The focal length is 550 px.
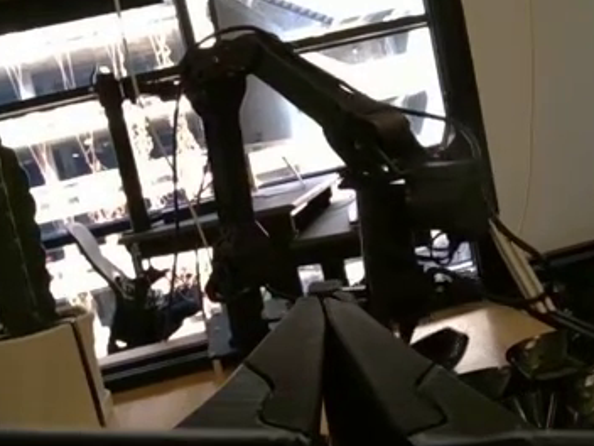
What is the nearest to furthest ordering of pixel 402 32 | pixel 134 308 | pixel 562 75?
pixel 134 308 → pixel 562 75 → pixel 402 32

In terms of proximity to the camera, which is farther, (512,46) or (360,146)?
(512,46)

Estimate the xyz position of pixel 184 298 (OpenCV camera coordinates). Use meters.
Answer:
(-0.497, 0.330, 2.390)

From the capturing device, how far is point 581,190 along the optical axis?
2830 mm

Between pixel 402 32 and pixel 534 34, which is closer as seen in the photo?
pixel 534 34

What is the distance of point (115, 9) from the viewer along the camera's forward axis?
2646 mm

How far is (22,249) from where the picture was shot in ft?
1.901

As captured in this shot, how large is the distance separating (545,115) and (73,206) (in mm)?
2536

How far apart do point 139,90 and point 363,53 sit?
2118mm

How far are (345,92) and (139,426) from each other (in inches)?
17.67

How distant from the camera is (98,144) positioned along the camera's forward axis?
3017mm

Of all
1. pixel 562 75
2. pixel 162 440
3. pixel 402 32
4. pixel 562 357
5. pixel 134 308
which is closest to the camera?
pixel 162 440

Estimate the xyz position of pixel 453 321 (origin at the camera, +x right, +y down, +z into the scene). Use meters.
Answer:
(0.207, 0.132, 0.737)

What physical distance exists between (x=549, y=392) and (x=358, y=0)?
3006mm

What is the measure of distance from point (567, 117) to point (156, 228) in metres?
2.275

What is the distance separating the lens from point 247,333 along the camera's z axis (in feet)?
2.492

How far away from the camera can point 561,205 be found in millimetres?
2845

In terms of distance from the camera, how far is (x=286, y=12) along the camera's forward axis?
10.011 ft

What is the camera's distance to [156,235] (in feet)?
4.115

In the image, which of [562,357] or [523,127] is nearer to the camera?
[562,357]

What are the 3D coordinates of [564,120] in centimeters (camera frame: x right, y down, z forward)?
(131.4, -50.4, 273.6)

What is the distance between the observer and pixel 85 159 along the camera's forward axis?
301.0cm

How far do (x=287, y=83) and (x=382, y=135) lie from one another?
14.9cm
